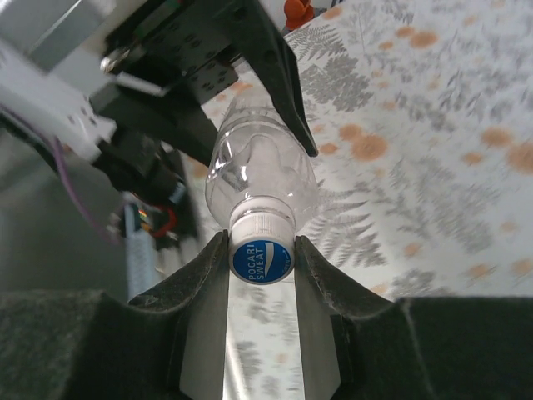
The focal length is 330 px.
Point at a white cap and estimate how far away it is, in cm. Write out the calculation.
Location: (261, 221)
Edges: (230, 239), (294, 241)
Span in pixels = sqrt((294 - 230)^2 + (241 - 239)^2) = 64 px
Actual span ≈ 2.7 cm
Depth = focal length * actual span / span in pixels = 330 * 2.7 / 64 = 13.9 cm
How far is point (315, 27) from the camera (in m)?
0.644
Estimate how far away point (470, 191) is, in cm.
35.3
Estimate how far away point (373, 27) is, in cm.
57.3
